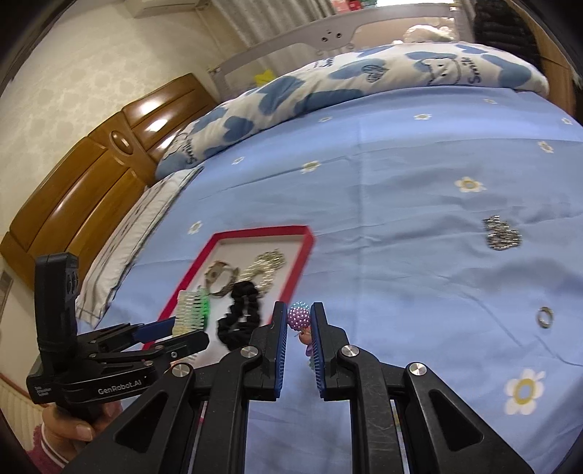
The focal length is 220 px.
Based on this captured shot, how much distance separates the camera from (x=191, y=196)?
700 mm

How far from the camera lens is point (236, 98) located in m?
0.909

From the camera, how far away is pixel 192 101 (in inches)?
49.52

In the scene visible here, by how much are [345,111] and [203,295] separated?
0.708 metres

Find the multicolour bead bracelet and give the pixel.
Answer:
(300, 321)

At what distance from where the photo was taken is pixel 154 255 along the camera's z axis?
543 millimetres

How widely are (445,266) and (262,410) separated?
252mm

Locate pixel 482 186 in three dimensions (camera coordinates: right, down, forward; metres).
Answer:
(0.290, -0.099, 0.249)

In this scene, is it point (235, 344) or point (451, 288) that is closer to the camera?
point (451, 288)

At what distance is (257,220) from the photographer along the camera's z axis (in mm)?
429

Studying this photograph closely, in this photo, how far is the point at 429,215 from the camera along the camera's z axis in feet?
0.871

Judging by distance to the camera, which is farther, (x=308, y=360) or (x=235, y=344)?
(x=235, y=344)

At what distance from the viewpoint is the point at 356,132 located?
0.505 meters

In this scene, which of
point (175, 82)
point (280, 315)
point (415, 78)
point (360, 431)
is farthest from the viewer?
point (175, 82)

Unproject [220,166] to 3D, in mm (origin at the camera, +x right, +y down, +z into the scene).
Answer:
(-285, -314, 767)

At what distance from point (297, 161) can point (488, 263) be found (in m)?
0.459

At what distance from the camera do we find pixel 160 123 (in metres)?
1.058

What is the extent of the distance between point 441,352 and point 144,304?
1.771 ft
